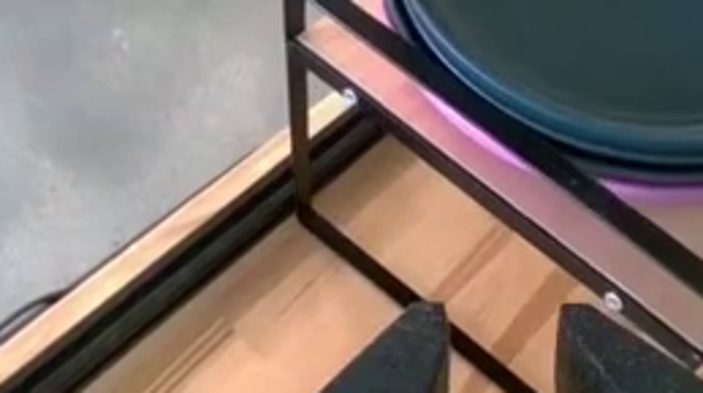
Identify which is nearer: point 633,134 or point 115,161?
point 633,134

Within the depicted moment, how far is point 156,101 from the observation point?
1.631m

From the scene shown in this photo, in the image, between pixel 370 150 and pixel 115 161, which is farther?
pixel 115 161

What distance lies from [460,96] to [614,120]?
2.15 inches

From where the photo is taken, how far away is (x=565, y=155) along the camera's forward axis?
0.962 feet

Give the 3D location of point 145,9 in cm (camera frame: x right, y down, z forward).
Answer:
(-40.0, -36.8, 176.3)

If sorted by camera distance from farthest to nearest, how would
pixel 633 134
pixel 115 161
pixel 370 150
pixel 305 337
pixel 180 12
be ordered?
1. pixel 180 12
2. pixel 115 161
3. pixel 370 150
4. pixel 305 337
5. pixel 633 134

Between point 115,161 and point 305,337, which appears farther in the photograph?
point 115,161

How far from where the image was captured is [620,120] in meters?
0.301

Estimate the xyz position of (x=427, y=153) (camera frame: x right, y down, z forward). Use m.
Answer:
(0.030, -0.017, 0.338)

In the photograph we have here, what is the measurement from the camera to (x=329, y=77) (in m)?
0.359

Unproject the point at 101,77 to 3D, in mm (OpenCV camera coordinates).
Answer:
(-454, -220, 1660)

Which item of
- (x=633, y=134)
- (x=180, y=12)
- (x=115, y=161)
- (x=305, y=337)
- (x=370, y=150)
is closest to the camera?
(x=633, y=134)

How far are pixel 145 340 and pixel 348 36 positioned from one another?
0.188 meters

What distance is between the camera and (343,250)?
18.66 inches

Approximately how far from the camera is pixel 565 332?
0.098 meters

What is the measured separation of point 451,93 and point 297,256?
192 mm

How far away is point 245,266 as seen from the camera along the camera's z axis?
468 millimetres

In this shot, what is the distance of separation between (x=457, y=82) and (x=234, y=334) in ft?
0.659

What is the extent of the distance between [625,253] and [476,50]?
9.1 centimetres

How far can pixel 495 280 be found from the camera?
47.0 centimetres

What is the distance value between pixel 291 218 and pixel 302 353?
80 millimetres

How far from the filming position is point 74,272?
4.682 feet
